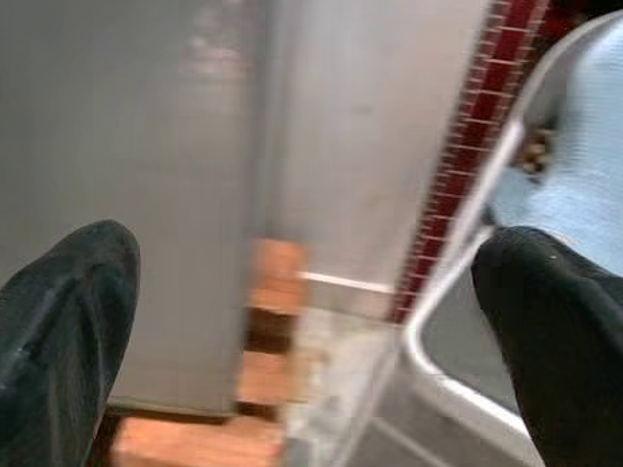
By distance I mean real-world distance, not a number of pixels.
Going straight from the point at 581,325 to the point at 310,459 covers 37 in.
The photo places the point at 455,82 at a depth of 36 in.
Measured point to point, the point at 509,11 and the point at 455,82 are 5 in apart.
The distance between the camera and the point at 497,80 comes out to 35 in.
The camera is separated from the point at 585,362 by 3 in.
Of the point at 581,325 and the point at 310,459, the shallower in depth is the point at 581,325.
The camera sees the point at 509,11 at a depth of 33 in.
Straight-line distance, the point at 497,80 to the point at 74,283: 36 in.
